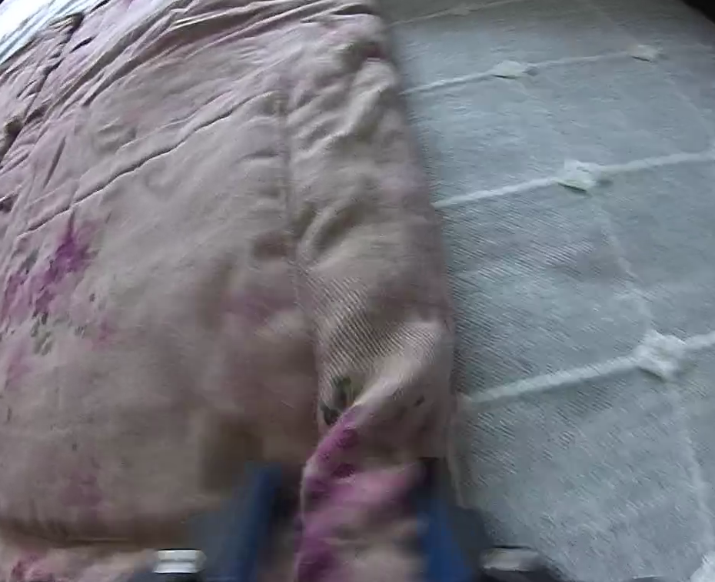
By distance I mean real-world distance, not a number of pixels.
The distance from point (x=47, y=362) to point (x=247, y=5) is 22.1 cm.
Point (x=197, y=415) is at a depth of 12.6 cm.
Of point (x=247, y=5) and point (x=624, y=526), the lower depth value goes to point (x=624, y=526).
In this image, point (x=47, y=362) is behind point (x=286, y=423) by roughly 4.1 cm.
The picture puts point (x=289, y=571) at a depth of 9.8 cm.
